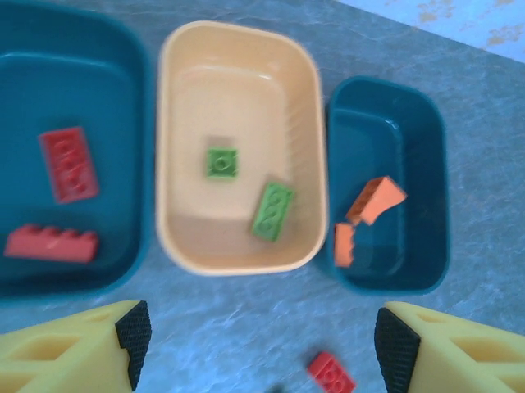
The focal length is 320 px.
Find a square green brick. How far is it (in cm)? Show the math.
Pixel: (221, 167)
Edges: (222, 148), (222, 178)
Size in the image = 178 - 148 = 30 px
Real size ≈ 3.1 cm
Distance = focal length × real size / size in the image = 320 × 3.1 / 30 = 33.1 cm
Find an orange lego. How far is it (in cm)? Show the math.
Pixel: (381, 194)
Edges: (348, 218), (396, 183)
Size in the image = √((396 - 348)² + (218 - 183)²) = 59 px
Real size ≈ 7.3 cm
Distance = focal length × real size / size in the image = 320 × 7.3 / 59 = 39.6 cm
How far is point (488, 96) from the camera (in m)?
0.530
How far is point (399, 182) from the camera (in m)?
0.440
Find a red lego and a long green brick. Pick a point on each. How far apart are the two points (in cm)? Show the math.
Red lego: at (64, 146), depth ≈ 29.4 cm
Long green brick: at (274, 206), depth ≈ 36.6 cm
Gap in the image plane ≈ 20.5 cm
Depth gap = 36.6 - 29.4 = 7.2 cm
Distance = √(gap in the image plane² + depth gap²) = √(20.5² + 7.2²) = 21.7 cm
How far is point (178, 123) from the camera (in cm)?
35.0
